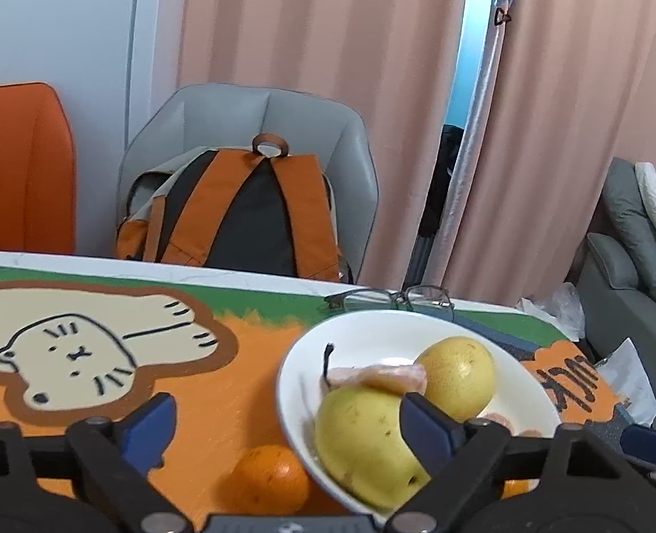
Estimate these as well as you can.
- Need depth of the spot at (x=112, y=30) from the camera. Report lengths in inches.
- around 30.2 in
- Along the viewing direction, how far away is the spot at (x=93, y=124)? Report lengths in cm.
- around 85.3 cm
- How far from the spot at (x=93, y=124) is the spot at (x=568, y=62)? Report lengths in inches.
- around 65.0 in
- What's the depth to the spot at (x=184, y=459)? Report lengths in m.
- around 0.230 m
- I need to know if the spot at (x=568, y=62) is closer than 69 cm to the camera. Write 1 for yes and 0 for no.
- 0
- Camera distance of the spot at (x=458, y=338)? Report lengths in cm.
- around 29.1 cm
